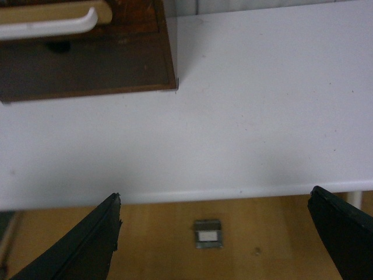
fingertips → the handle at pixel <49, 26> (centimetres) ... 31.6
